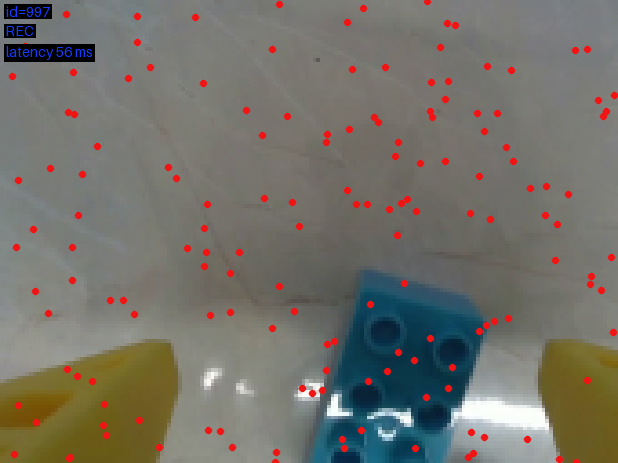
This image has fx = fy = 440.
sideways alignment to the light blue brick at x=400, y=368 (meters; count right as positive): +0.010
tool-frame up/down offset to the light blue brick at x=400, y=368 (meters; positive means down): +0.010
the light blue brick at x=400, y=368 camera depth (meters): 0.104
